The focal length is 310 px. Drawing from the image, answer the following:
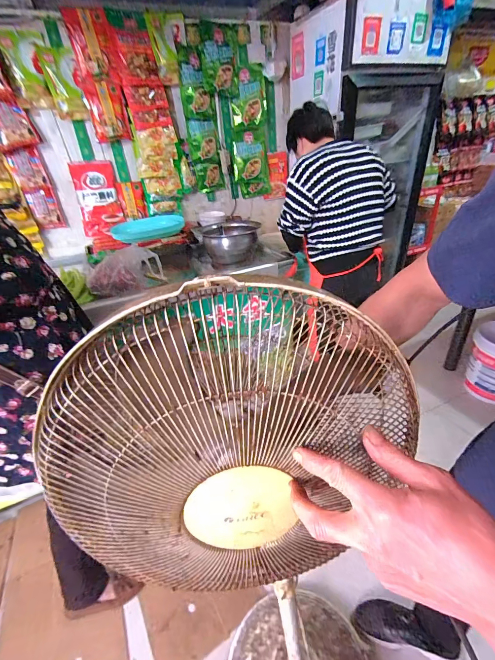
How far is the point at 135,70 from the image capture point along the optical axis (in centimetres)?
131.7

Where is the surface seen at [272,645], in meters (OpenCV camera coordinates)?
(0.071, 0.900, 0.880)

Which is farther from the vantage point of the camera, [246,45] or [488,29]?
[488,29]

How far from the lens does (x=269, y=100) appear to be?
1582 mm

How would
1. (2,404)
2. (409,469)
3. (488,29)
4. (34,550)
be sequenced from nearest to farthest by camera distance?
(409,469), (2,404), (34,550), (488,29)

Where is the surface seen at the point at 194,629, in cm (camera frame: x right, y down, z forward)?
(-16.4, 91.9, 94.8)

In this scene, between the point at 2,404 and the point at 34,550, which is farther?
the point at 34,550

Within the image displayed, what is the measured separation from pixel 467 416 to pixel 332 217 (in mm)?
1214

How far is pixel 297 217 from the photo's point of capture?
3.969ft

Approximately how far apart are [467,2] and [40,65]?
1.704 metres

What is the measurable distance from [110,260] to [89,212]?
1.887 feet

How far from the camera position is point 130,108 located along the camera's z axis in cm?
140.0

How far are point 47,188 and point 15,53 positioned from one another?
0.473 metres

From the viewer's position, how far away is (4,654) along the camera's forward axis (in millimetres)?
891

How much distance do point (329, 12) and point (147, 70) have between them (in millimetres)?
772

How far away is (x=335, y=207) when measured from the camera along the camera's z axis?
116.3cm

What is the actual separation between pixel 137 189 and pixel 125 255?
0.617 metres

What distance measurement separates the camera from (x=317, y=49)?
4.473ft

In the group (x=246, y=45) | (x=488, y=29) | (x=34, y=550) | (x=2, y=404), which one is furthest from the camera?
(x=488, y=29)

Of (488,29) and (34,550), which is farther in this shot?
(488,29)

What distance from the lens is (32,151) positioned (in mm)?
1318

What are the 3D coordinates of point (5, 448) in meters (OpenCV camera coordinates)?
(-0.538, 0.264, 0.686)

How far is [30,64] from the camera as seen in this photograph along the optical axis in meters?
1.219
